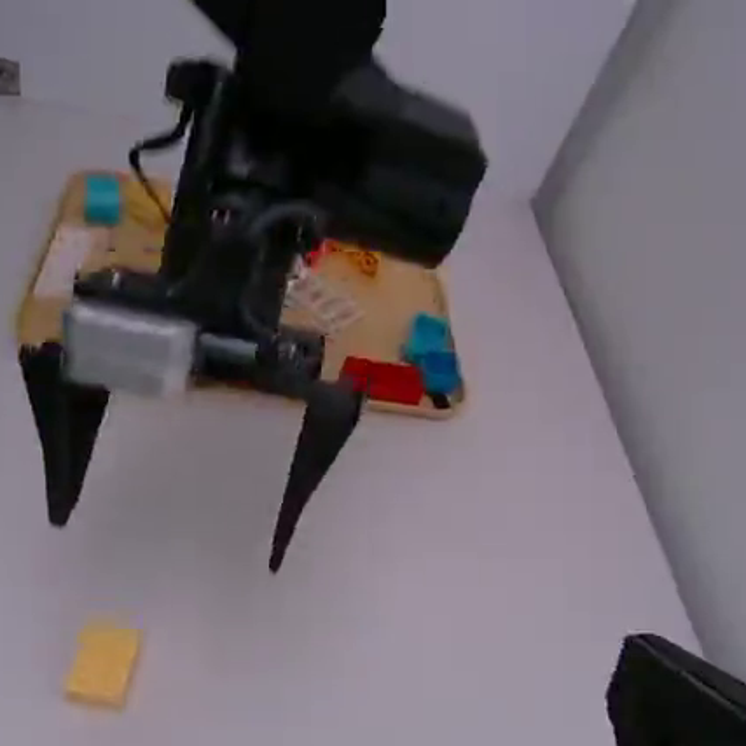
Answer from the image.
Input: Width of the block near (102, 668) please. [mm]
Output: 33 mm
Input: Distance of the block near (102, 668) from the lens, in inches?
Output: 15 in
